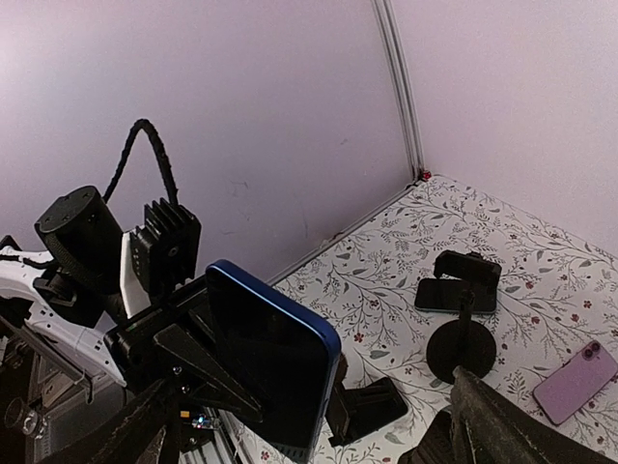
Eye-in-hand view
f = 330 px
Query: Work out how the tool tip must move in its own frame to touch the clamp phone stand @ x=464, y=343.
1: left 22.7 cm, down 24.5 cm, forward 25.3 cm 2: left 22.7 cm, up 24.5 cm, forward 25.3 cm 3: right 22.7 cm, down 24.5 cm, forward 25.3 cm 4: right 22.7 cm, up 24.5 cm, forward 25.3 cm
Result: 3: right 22.7 cm, down 24.5 cm, forward 25.3 cm
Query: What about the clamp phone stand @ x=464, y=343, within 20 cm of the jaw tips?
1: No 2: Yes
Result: 1: No
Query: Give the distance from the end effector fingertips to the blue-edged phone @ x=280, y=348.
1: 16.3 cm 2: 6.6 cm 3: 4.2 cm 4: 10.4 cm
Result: 3: 4.2 cm
